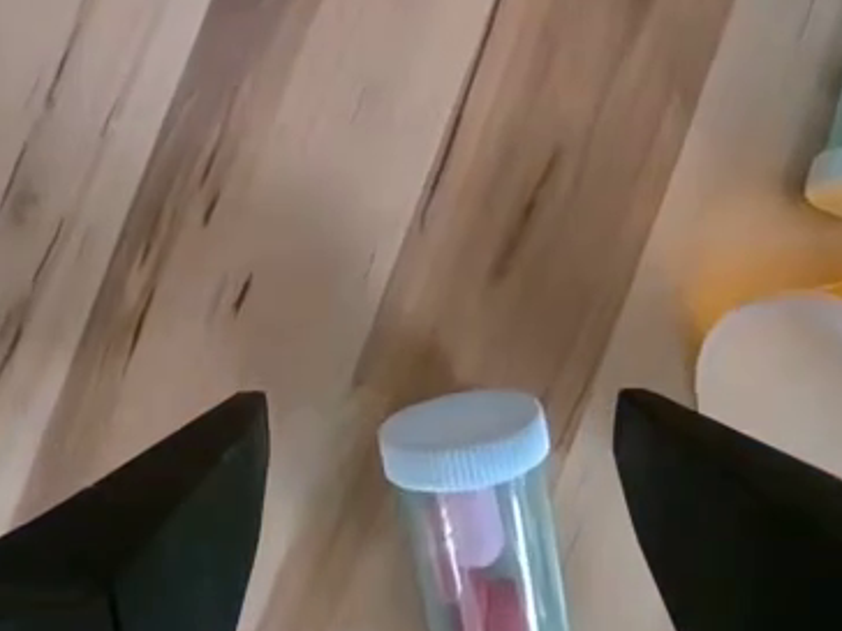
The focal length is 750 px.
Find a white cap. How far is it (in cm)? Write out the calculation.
Position in the image: (466, 442)
Opposite edges: (382, 459), (548, 426)
Apparent span = √((548 - 382)² + (459 - 426)²) = 169 px
Real span ≈ 2.6 cm
Distance = focal length × real span / apparent span = 750 × 2.6 / 169 = 11.5 cm
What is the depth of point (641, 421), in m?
0.10
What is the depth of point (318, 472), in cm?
12.7
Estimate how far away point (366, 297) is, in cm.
12.7
